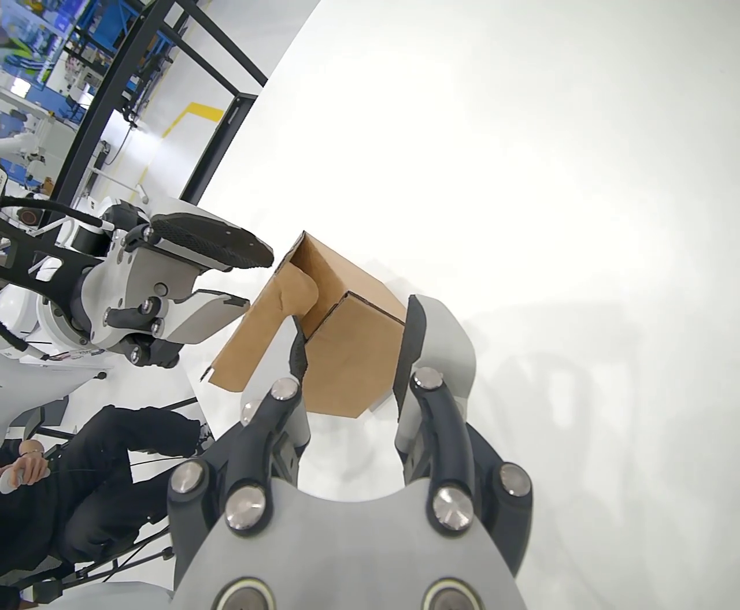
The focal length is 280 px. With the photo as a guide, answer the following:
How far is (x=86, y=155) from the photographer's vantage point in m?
0.563

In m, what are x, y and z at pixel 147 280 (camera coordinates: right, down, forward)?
(-0.124, -0.014, 0.165)

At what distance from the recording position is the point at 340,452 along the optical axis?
9.15 inches

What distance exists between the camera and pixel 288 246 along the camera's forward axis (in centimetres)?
32.8

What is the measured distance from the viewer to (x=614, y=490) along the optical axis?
136mm

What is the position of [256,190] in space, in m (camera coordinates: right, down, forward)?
(-0.141, -0.159, 0.389)

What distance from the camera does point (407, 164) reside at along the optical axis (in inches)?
10.24

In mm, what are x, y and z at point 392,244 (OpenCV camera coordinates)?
(32, -52, 250)

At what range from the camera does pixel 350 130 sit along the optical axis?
1.032 feet

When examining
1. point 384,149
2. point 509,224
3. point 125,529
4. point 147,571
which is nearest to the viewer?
point 509,224

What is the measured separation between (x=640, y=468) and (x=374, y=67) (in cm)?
43.0

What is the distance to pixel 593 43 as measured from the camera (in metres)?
0.187

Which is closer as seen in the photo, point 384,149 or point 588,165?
point 588,165

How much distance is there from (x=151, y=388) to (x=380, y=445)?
70.15 inches

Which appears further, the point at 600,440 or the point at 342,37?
the point at 342,37

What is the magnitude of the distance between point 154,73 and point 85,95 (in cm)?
70.9

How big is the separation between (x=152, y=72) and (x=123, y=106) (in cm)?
44.7

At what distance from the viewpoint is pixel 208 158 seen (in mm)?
953

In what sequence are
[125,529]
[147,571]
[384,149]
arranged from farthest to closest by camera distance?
1. [147,571]
2. [125,529]
3. [384,149]

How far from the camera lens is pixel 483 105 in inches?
9.04

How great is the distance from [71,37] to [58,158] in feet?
3.788

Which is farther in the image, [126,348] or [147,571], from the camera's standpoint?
[147,571]

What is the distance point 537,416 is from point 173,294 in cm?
23.8
